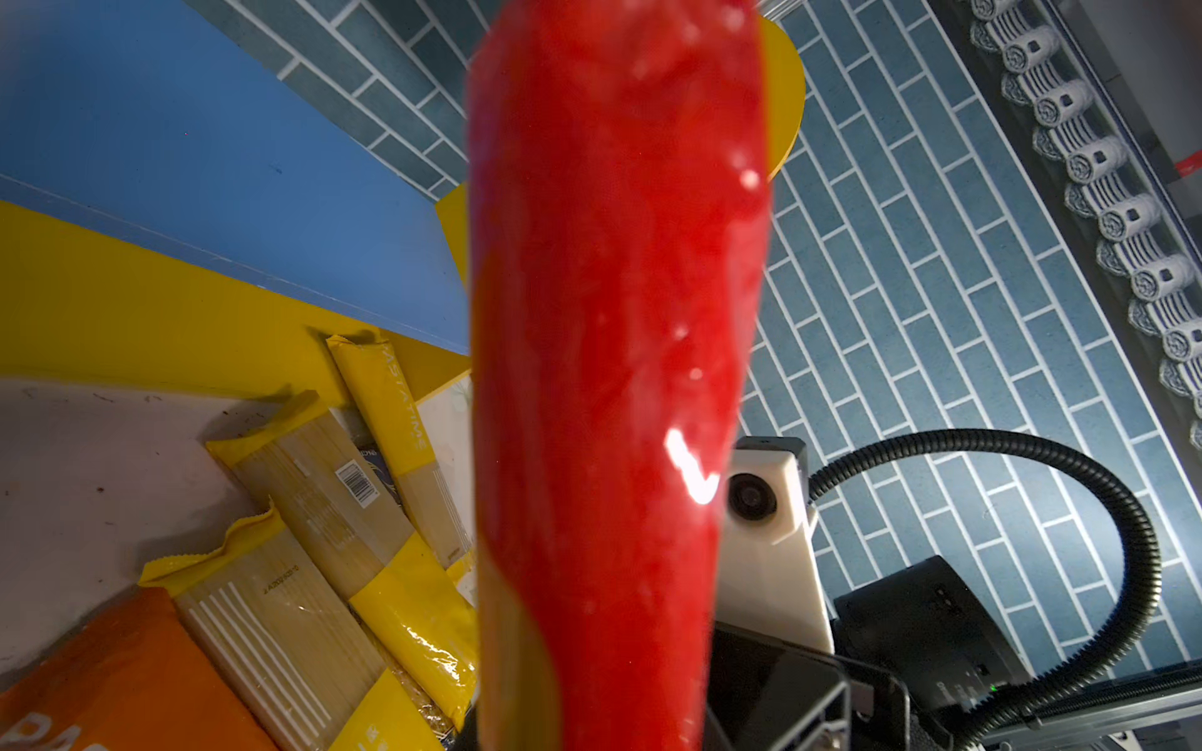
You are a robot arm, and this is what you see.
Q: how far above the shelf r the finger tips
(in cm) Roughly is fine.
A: 30
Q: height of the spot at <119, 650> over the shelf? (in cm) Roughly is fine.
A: 3
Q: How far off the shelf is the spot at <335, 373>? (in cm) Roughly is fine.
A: 0
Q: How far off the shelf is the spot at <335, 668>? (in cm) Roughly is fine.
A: 4
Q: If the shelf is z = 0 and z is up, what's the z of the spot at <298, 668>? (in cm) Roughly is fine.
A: 4
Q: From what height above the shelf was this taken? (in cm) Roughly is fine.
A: 35
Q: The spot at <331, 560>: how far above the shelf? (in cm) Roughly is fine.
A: 4
